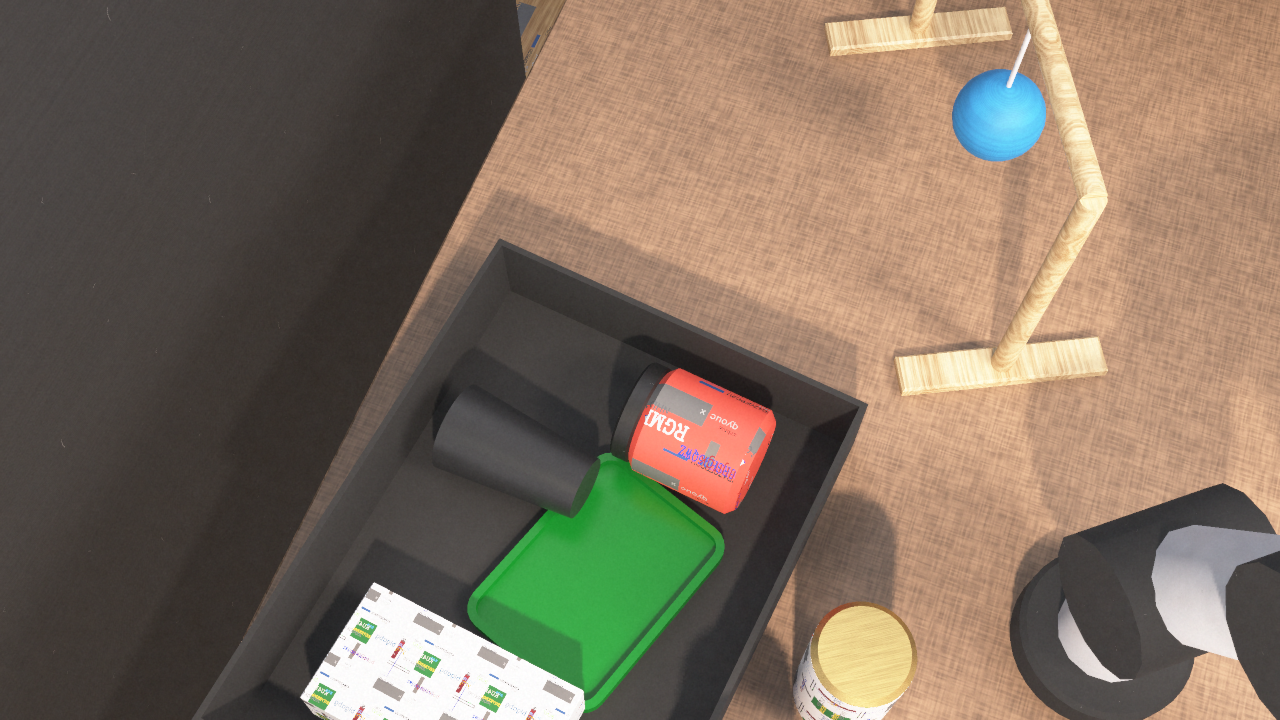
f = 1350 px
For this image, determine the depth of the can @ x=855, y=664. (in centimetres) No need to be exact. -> 83
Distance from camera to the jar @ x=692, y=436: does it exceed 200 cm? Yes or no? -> No.
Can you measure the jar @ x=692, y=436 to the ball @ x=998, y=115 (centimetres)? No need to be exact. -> 31
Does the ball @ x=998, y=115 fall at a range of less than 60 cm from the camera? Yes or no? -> No.
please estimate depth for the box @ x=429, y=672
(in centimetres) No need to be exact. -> 90
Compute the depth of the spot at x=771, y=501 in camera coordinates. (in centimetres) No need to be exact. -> 100
